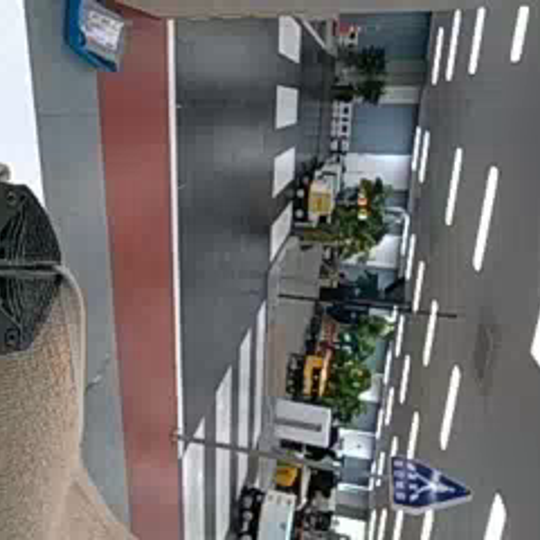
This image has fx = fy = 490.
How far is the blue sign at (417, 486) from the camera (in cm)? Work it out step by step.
True span ≈ 47.7 cm
Edge pixels: (390, 486), (464, 486)
Span in pixels = 464 − 390 = 74 px
Depth = focal length × true span ÷ span in pixels = 490 × 47.7 ÷ 74 = 315.9 cm
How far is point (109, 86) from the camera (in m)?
2.229
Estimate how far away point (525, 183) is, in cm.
465.1
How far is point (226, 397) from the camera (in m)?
5.101
